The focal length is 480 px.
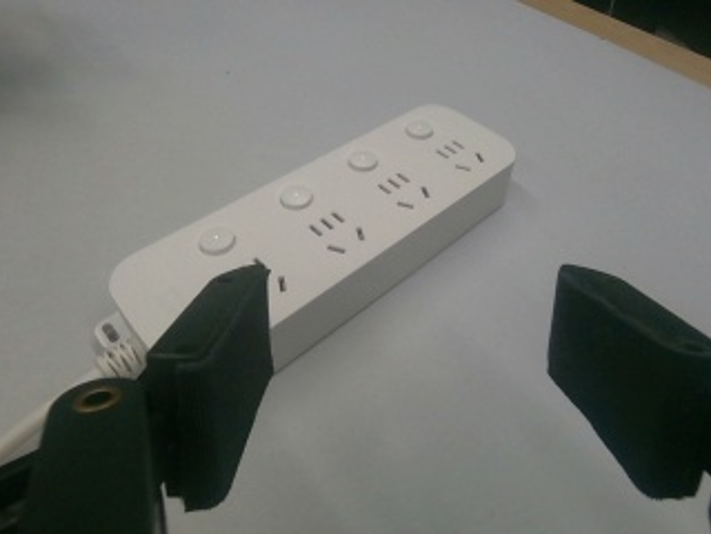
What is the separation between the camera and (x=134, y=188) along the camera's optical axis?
0.892 ft

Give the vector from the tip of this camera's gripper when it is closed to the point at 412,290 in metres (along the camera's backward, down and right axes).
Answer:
(-0.119, 0.005, 0.018)

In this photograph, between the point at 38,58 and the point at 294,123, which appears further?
the point at 38,58

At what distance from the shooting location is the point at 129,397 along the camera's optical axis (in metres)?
0.066

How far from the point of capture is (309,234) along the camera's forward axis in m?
0.209

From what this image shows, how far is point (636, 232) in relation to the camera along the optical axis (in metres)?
0.265

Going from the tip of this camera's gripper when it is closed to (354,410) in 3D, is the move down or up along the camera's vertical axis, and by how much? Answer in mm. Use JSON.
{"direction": "down", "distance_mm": 50}

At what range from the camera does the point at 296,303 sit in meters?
0.185

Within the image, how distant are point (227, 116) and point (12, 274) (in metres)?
0.159

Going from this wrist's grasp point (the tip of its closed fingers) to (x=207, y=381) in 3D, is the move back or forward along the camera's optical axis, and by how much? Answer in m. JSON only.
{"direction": "back", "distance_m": 0.045}

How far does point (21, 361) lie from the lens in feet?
0.655

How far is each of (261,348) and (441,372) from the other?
0.127 metres

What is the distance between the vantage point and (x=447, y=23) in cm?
42.5

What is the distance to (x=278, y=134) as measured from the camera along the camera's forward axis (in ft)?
1.016

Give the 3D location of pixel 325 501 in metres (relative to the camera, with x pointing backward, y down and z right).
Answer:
(-0.169, 0.082, -0.010)

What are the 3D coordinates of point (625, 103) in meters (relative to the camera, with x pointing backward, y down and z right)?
(-0.350, -0.119, 0.197)

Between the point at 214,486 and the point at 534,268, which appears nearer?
the point at 214,486

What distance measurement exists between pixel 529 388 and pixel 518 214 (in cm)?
10.7

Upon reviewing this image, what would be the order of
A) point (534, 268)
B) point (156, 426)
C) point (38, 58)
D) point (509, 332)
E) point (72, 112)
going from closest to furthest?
1. point (156, 426)
2. point (509, 332)
3. point (534, 268)
4. point (72, 112)
5. point (38, 58)

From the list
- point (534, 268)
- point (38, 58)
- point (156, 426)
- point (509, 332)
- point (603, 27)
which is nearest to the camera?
point (156, 426)

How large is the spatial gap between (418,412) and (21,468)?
0.496 feet

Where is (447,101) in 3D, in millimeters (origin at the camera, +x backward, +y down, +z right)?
(-343, -118, 66)

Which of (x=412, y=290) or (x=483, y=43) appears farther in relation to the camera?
(x=483, y=43)

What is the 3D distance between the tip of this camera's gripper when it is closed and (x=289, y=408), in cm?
10.0

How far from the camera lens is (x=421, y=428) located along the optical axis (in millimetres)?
188

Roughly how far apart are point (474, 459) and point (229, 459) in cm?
13.0
